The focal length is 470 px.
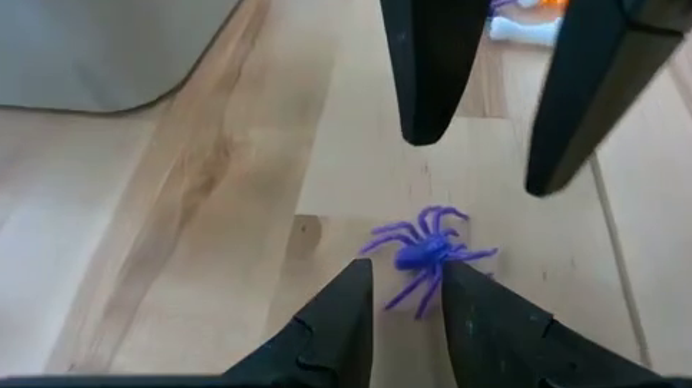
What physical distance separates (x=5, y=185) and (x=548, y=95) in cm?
16.3

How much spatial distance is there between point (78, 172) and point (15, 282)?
4.0cm

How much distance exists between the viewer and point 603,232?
0.388 feet

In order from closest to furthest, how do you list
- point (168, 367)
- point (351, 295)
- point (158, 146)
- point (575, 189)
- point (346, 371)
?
point (346, 371) → point (351, 295) → point (168, 367) → point (575, 189) → point (158, 146)

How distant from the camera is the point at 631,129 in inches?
5.55

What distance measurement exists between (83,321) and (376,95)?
0.366 ft

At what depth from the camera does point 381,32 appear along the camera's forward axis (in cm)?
19.0

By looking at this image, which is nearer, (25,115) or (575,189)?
(575,189)

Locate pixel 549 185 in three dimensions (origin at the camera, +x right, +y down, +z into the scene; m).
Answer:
(0.039, -0.002, 0.088)

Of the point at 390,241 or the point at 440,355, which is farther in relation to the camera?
the point at 390,241

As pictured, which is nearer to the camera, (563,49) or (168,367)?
(563,49)

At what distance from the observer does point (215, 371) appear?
10.6 centimetres

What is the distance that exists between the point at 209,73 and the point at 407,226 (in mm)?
105

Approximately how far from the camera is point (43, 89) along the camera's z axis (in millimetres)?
164

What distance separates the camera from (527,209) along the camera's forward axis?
0.413ft

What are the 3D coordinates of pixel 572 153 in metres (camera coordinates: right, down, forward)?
(0.042, -0.007, 0.084)

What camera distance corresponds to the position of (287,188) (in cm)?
14.0

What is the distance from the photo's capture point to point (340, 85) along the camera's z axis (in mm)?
170

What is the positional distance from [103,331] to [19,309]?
0.085 feet

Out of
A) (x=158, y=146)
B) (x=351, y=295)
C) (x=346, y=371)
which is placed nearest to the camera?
(x=346, y=371)

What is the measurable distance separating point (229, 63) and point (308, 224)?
0.291 ft

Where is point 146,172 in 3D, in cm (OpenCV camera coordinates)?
(-6.3, -0.7, 15.0)

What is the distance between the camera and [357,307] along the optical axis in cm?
7.9
